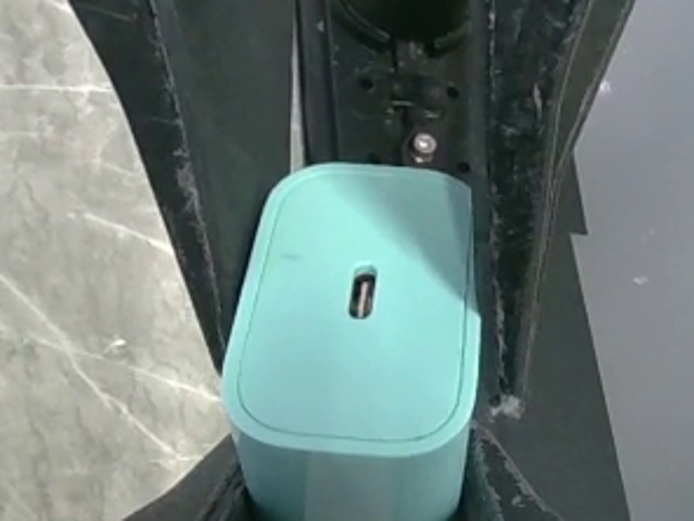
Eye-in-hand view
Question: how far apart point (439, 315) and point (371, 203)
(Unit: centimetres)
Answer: About 1.9 cm

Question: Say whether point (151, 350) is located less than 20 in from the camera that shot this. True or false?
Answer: True

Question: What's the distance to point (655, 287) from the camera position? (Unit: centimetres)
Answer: About 40.2 cm

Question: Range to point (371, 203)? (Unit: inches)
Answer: About 4.5 in

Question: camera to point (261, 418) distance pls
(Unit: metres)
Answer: About 0.095 m

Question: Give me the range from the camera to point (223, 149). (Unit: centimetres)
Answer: About 11.0 cm

